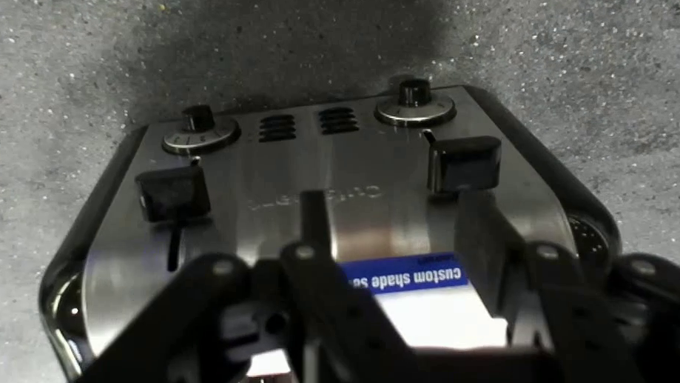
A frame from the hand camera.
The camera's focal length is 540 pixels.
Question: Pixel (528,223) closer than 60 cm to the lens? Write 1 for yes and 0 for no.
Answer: 1

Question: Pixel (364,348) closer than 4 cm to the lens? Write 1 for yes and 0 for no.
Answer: 0

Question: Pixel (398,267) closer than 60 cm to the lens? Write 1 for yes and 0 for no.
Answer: 1

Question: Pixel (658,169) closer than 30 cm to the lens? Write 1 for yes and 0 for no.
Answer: 0

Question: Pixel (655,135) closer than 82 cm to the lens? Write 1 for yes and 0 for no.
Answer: 1

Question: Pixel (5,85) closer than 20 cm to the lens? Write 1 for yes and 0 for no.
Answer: 0

